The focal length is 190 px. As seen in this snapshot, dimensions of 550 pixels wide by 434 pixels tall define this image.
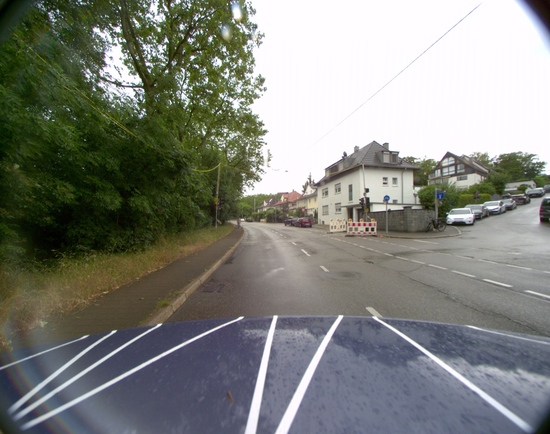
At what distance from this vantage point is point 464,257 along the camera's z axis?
7.20 meters

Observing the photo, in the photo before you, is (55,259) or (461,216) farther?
(461,216)

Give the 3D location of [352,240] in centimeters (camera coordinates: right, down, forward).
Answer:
(503, 141, 1263)

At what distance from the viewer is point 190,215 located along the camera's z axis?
11087 mm

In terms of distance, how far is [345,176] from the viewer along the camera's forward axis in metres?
26.9

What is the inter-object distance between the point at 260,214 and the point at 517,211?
60219mm

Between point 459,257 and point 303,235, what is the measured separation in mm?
10122

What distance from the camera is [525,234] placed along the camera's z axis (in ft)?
38.7

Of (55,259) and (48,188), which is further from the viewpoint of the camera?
(55,259)

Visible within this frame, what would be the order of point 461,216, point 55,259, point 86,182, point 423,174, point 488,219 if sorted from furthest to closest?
point 423,174, point 488,219, point 461,216, point 55,259, point 86,182

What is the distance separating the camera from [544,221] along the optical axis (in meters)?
16.2

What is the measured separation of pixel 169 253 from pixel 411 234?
50.6ft

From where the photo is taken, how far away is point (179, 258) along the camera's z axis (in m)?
7.05

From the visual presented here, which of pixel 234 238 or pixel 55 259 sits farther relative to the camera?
pixel 234 238

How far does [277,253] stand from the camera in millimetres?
8794

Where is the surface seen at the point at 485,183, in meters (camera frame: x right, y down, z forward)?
(38.80, -6.64, 35.74)

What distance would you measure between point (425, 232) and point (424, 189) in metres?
10.2

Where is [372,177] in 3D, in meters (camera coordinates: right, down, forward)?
(12.11, -5.25, 24.14)

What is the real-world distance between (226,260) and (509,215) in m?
31.1

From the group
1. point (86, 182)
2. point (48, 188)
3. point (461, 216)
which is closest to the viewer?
point (48, 188)

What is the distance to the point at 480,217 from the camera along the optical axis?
20.3 meters

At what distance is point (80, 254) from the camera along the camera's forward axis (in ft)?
17.7

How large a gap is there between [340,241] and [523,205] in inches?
1473
